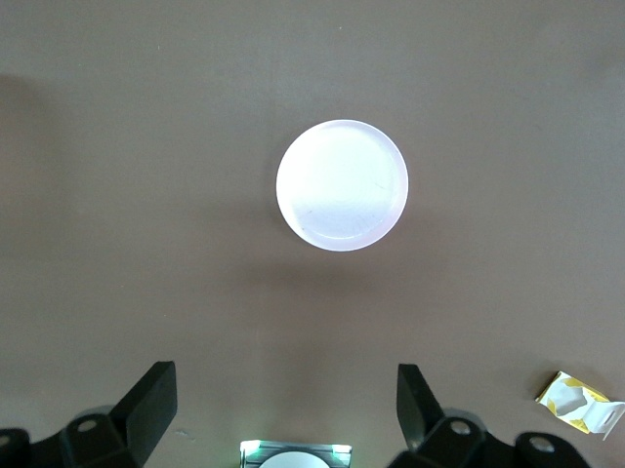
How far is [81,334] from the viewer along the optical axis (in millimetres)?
597

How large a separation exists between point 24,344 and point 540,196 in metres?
0.831

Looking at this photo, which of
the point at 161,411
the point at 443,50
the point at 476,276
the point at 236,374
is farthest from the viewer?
the point at 236,374

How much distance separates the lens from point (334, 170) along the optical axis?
0.531 meters

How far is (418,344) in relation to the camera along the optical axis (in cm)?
61.1

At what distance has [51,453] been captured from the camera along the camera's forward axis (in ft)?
0.329

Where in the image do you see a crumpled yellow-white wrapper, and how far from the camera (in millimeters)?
(579,402), 618 millimeters

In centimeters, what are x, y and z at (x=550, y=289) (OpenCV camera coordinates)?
(37.0, 8.4, 58.9)

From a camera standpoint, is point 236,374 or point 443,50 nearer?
point 443,50

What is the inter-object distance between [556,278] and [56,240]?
764 millimetres

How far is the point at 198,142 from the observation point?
0.523 meters

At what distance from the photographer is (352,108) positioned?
0.515 m

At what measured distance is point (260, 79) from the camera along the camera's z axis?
504mm

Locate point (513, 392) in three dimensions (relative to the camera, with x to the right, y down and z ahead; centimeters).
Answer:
(33.7, 26.8, 63.8)

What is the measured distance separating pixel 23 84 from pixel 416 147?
538mm

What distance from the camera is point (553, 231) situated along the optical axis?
565mm

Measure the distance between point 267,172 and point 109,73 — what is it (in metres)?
0.244

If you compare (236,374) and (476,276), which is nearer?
(476,276)
